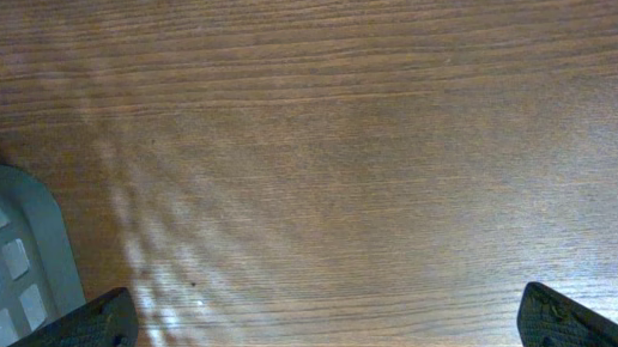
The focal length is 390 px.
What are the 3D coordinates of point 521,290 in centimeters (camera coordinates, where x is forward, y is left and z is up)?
(24.7, -14.0, -7.7)

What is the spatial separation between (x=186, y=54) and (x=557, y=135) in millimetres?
221

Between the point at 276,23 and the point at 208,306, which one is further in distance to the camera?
the point at 208,306

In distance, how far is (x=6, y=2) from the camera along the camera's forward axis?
240mm

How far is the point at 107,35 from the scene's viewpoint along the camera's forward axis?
9.30 inches

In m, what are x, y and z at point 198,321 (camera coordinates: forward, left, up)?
(0.295, 0.082, -0.110)

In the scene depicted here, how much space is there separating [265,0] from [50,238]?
21.1 cm

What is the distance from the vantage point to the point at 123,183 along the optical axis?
0.267 metres

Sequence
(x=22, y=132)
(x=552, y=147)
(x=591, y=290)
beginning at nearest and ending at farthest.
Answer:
(x=552, y=147), (x=591, y=290), (x=22, y=132)

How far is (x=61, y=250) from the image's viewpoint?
28.0 cm

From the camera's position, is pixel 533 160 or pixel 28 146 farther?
pixel 28 146

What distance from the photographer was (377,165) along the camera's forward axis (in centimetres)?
23.6

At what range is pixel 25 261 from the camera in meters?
0.243

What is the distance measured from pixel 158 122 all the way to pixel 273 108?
7.5 centimetres

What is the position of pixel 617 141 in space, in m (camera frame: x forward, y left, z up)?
(0.209, -0.176, 0.018)

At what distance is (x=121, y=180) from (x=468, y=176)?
224 mm

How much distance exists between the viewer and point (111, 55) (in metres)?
0.240

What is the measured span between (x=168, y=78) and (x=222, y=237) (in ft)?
0.356

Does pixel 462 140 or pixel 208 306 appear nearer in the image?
pixel 462 140

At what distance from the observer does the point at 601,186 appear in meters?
0.218

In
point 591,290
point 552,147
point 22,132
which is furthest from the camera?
point 22,132

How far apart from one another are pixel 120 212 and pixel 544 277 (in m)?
0.286

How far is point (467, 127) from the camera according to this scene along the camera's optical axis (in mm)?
220
